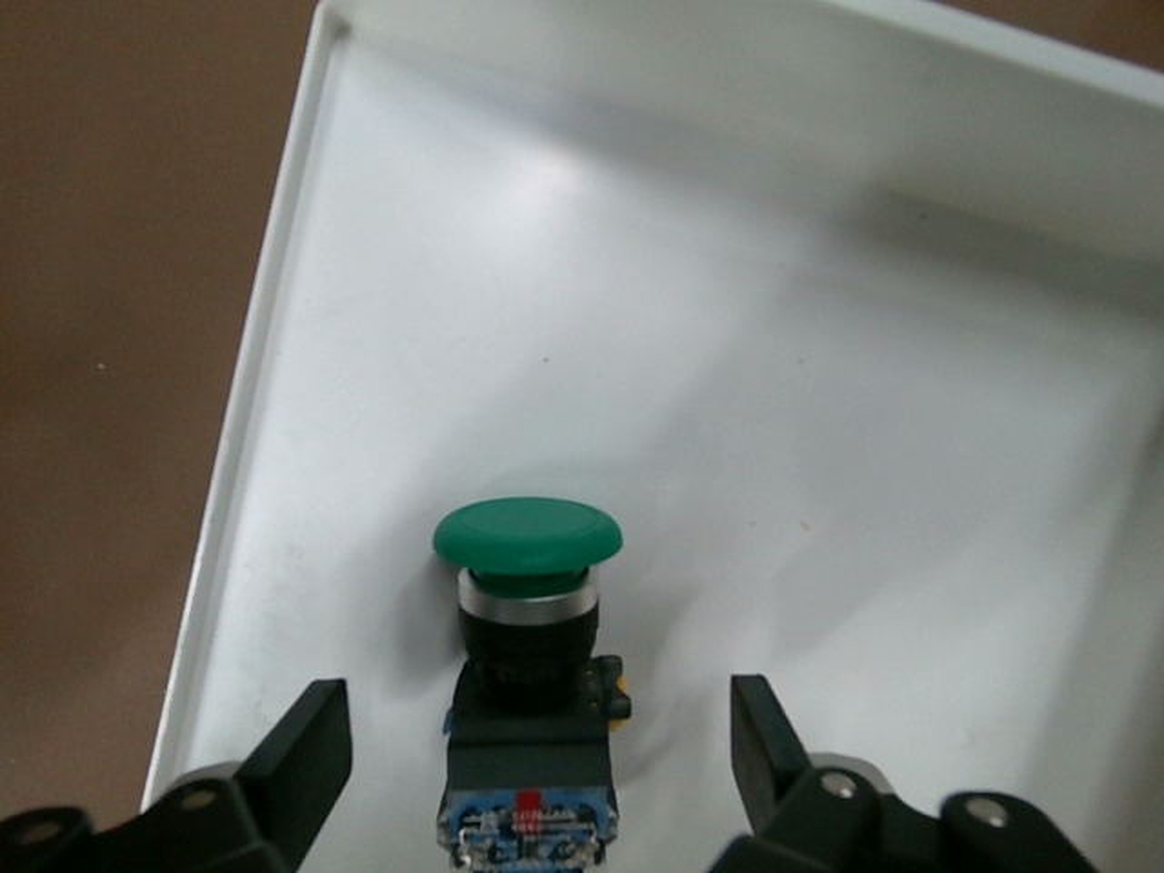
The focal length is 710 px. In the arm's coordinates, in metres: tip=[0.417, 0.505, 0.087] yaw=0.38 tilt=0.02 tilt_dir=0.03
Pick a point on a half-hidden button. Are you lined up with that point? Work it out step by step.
Half-hidden button: at (528, 619)
Where the gripper would land: (539, 695)
Offset right in the image: about -0.001 m
Offset up in the image: about 0.027 m
Image right, in the arm's axes = (cos(yaw), sin(yaw)) = (cos(0.38), sin(0.38)) = (0.929, 0.371)
Image up, in the arm's axes = (-sin(yaw), cos(yaw)) = (-0.371, 0.929)
Move = offset right * image right + offset up * image up = -0.001 * (0.929, 0.371) + 0.027 * (-0.371, 0.929) = (-0.011, 0.025) m
Target = tip + move = (0.417, 0.505) + (-0.011, 0.025) = (0.406, 0.530) m
Length of the move = sqrt((-0.011)^2 + 0.025^2) = 0.027 m
Lined up (within 0.02 m)? 0.027 >= 0.02, so no
